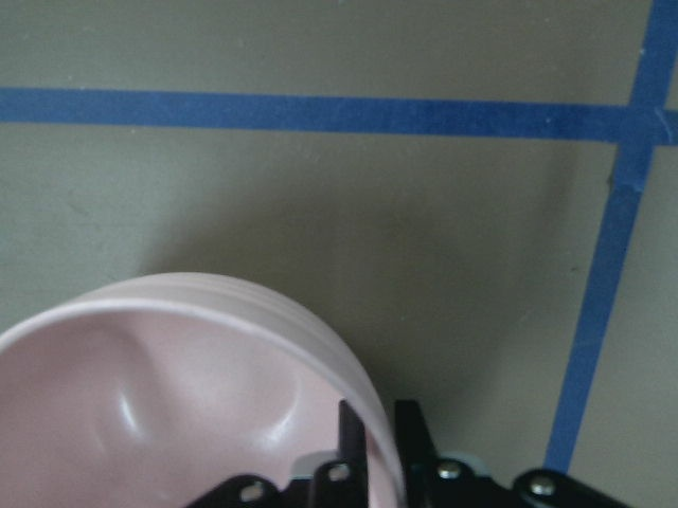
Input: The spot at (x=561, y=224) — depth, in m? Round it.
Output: 0.15
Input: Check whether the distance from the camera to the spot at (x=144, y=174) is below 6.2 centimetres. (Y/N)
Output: N
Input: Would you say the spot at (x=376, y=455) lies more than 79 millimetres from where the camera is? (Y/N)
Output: Y
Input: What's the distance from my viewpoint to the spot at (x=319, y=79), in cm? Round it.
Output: 14
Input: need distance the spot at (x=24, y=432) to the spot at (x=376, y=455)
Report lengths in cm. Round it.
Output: 10
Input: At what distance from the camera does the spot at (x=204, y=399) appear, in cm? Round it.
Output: 17
